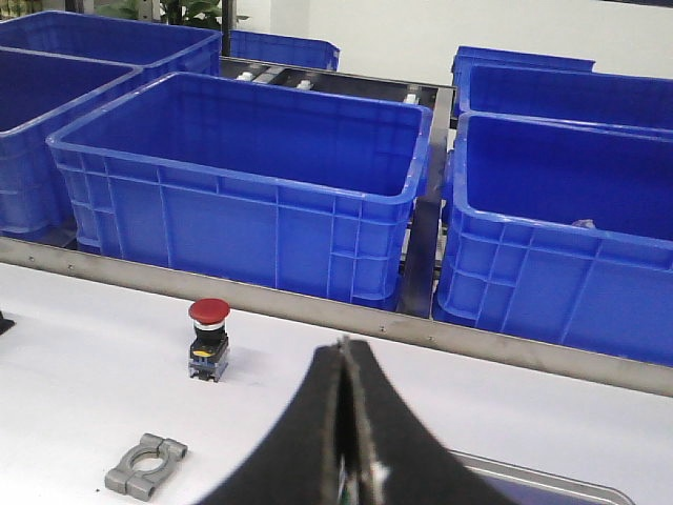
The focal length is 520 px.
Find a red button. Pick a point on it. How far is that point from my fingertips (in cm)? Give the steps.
Where the fingertips would meet: pixel (346, 382), depth ≈ 11.7 cm
Red button: pixel (208, 310), depth ≈ 49.6 cm
Forward = object depth − fingertip depth = 49.6 − 11.7 = 37.9 cm
Right of the fingertips ≈ -12.2 cm
Down from the fingertips ≈ 3.5 cm
Distance = √(forward² + right² + down²) = √(37.9² + (-12.2)² + 3.5²) = 40.0 cm
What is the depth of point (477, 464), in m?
0.45
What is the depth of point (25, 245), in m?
0.67
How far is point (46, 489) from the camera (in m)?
0.39
